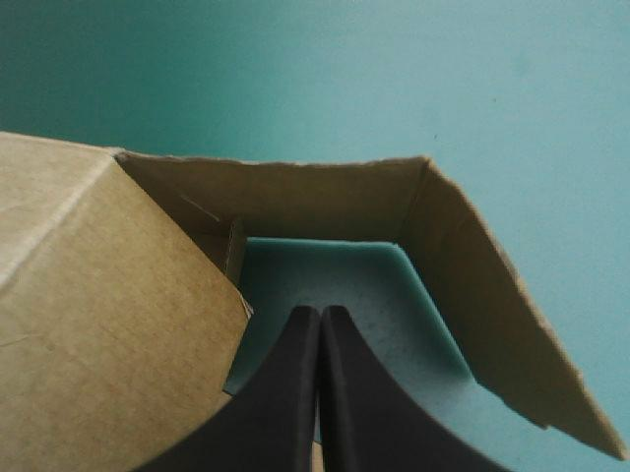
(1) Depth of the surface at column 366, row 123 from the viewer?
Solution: 14.9 inches
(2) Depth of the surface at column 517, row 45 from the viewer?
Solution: 15.5 inches
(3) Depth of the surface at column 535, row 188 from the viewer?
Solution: 13.9 inches
